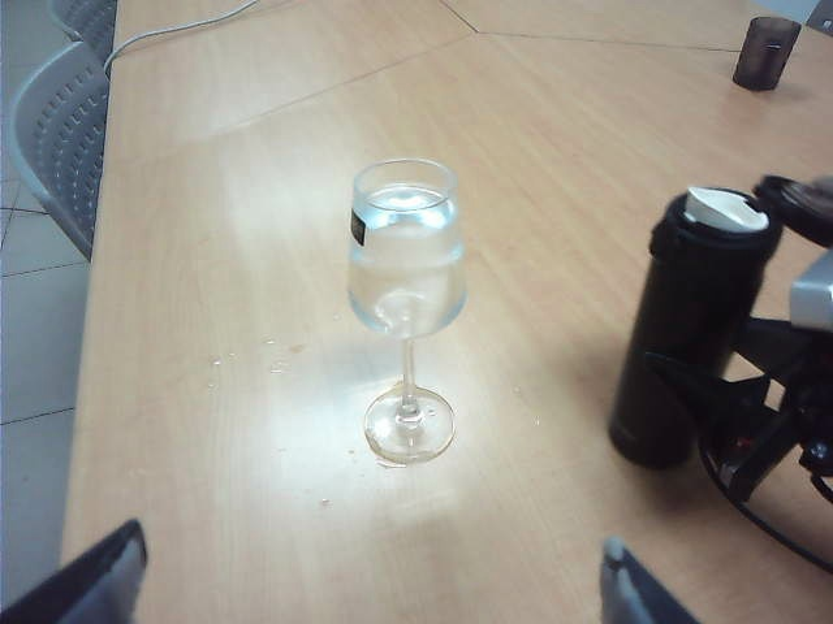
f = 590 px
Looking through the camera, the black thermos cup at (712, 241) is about 323 mm away.
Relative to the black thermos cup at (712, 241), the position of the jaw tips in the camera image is lower.
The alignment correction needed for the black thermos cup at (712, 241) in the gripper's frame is 162 mm to the right and 43 mm down.
